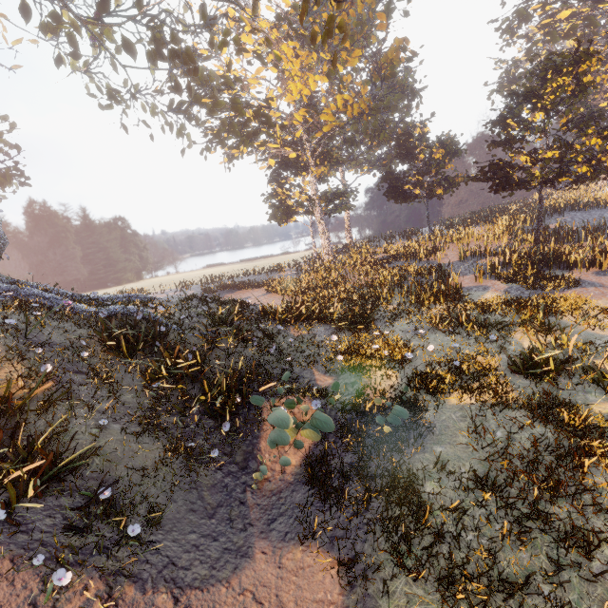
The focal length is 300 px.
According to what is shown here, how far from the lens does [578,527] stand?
16.3 ft

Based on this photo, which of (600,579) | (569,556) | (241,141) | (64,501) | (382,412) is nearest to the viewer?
(600,579)

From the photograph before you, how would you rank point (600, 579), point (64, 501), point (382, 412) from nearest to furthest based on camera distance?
1. point (600, 579)
2. point (64, 501)
3. point (382, 412)

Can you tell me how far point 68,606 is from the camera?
4.36 metres

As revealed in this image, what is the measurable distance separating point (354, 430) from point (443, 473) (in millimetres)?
2289

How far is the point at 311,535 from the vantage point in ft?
19.7

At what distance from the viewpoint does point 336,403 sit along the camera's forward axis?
9.24 metres

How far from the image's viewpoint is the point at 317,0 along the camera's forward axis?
1166 cm

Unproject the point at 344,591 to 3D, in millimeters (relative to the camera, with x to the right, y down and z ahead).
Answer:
(694, 4937, 5223)

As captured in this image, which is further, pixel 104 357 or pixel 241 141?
pixel 241 141

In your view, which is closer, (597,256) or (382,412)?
(382,412)

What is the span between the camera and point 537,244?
71.9 ft

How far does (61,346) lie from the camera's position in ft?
28.9

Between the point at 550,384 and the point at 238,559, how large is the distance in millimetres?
9037

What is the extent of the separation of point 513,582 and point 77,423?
8716 millimetres

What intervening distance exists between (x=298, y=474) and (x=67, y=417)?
5.50 m

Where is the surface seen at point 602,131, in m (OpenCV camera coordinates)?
(17.21, -9.93, 17.52)

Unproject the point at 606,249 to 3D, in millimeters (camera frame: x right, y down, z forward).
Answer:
(16967, -3063, 17047)

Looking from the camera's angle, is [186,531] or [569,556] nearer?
[569,556]

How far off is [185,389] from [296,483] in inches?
155

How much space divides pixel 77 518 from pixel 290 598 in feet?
12.8

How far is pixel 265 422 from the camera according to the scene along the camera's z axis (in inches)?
349

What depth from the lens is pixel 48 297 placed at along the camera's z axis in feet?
33.1
